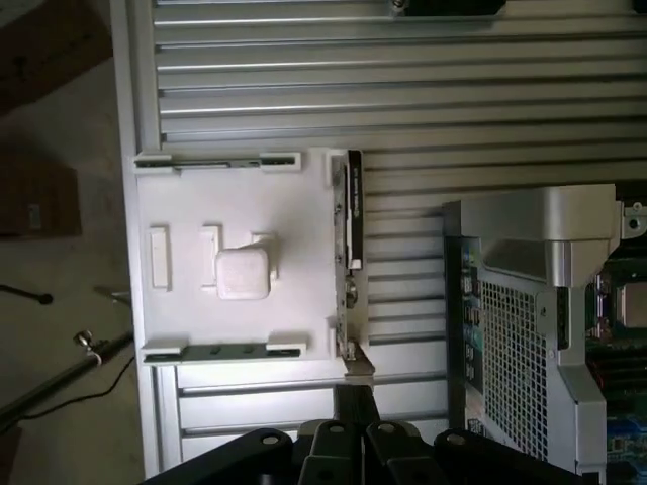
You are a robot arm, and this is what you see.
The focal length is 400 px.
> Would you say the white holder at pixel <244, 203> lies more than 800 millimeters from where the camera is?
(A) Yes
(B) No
(B)
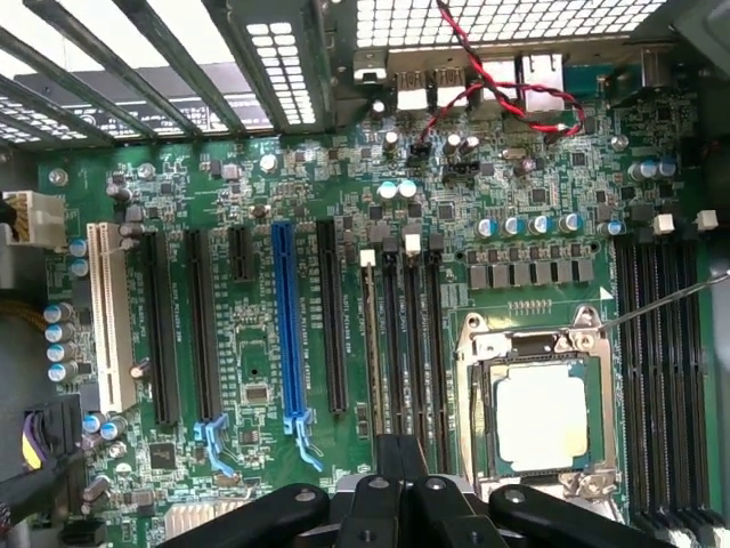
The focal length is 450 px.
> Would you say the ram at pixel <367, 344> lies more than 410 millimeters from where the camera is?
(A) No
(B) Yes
(A)
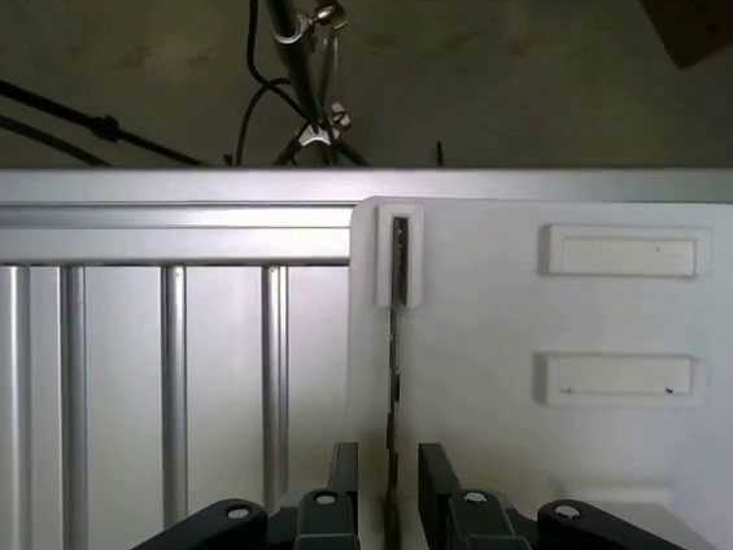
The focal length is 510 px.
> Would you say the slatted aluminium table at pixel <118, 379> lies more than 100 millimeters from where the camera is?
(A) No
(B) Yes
(B)
